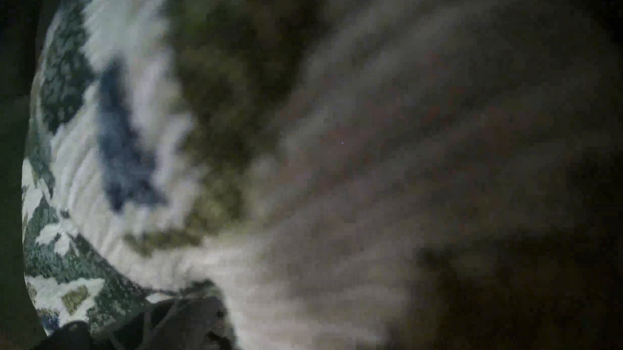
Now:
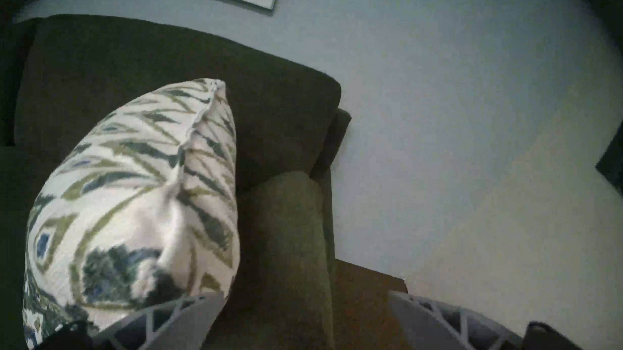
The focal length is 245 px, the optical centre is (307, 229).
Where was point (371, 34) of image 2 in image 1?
out of view
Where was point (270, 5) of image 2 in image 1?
out of view
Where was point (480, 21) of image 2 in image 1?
out of view
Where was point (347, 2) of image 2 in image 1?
out of view
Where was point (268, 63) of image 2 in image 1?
out of view
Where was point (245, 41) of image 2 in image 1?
out of view
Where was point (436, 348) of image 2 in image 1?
on the gripper
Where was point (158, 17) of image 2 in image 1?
out of view
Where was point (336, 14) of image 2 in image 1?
out of view
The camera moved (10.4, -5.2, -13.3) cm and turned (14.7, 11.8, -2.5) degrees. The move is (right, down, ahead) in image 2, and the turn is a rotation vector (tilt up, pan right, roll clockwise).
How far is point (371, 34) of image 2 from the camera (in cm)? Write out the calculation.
Match in image 1: out of view, so can't triangulate
Depth by eye ≈ 74.2 cm
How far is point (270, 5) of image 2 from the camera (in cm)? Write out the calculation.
Match in image 1: out of view, so can't triangulate
Depth by eye ≈ 68.6 cm
